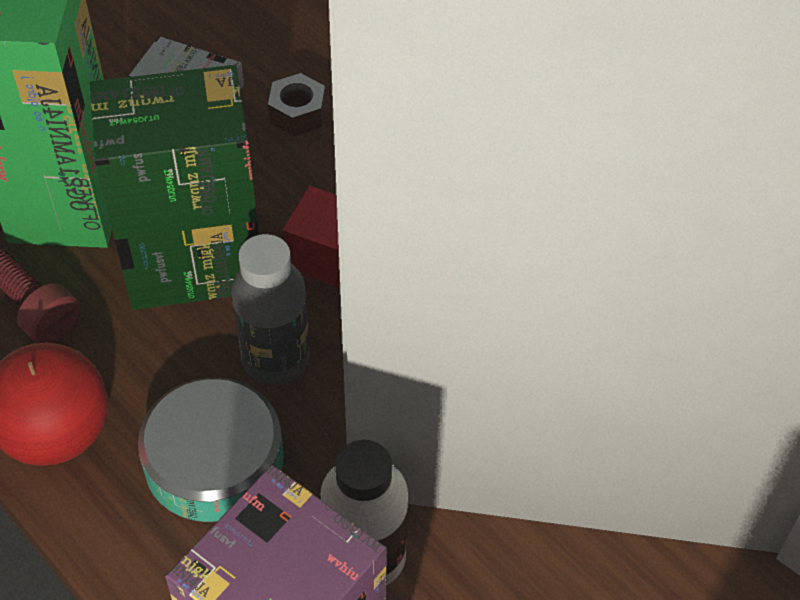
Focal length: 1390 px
- the spot at pixel (37, 321)–the block at (315, 236) distance: 18 cm
- the bottle at (270, 312) to the can at (208, 446) straight line: 9 cm
- depth at the block at (315, 236): 91 cm
- distance from the spot at pixel (321, 44) to the nut at (294, 94): 6 cm
- farther from camera (the can at (208, 446) vs the nut at (294, 94)): The nut
